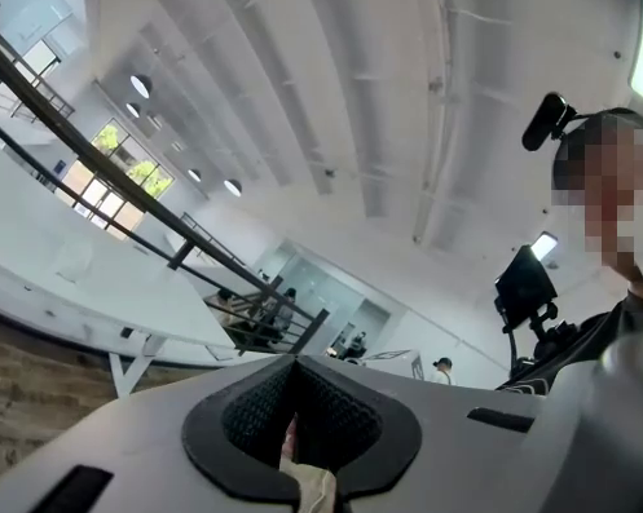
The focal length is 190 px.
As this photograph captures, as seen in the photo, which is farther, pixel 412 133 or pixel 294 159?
pixel 294 159

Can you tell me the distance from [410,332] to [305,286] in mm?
3348

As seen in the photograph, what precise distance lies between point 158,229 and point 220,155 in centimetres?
337.8

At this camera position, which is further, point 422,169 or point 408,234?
point 408,234

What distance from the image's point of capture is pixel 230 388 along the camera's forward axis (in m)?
0.062

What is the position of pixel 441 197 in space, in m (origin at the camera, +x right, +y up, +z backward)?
(1.811, 0.884, -2.717)

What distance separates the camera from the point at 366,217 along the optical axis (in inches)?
185.66

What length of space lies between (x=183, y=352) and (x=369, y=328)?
486.1cm

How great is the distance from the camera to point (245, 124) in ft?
13.456

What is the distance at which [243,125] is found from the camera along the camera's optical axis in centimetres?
411.3

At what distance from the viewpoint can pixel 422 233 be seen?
146.08 inches

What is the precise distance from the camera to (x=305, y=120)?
3556 mm

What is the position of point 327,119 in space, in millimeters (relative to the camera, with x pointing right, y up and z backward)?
(183, 2513, -3212)

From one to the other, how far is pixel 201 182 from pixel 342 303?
6.573m

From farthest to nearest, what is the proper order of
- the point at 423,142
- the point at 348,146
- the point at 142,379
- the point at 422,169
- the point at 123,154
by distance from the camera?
the point at 123,154 > the point at 348,146 > the point at 422,169 > the point at 423,142 > the point at 142,379

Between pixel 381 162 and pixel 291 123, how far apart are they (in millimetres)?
1965

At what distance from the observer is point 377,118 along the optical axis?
2.685 metres

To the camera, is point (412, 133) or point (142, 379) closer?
point (142, 379)

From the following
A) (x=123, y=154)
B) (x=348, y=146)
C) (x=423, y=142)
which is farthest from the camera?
(x=123, y=154)

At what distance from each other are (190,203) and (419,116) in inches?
292.72

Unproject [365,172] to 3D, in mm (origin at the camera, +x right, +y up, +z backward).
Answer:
(873, 1618, -3649)

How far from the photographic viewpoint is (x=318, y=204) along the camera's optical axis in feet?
17.422

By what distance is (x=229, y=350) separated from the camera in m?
2.142
